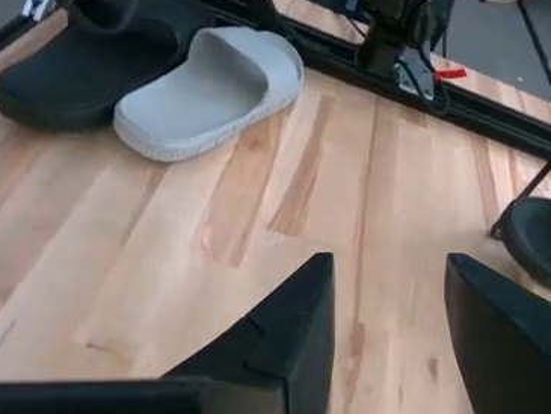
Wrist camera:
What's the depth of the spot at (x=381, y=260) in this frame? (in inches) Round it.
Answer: 18
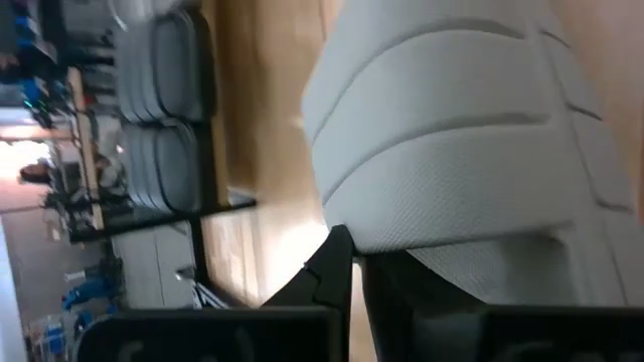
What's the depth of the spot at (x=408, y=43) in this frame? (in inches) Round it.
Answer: 4
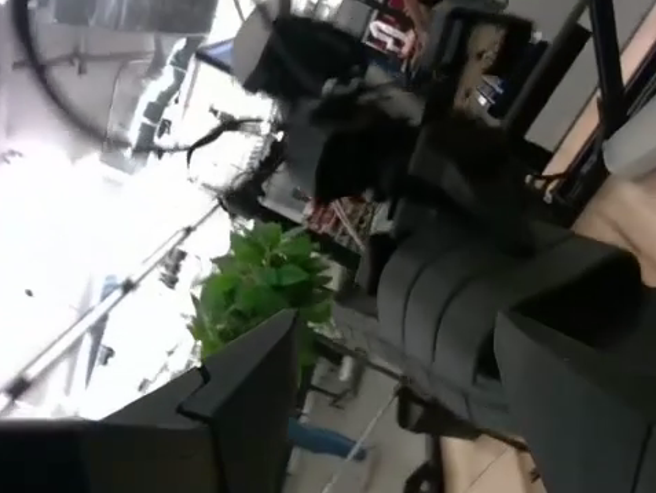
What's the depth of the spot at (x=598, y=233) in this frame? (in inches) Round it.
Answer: 21
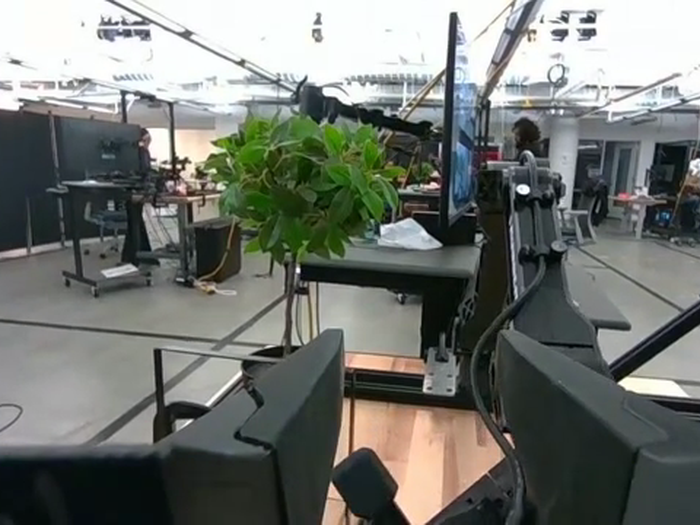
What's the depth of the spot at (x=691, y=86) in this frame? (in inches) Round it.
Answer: 175
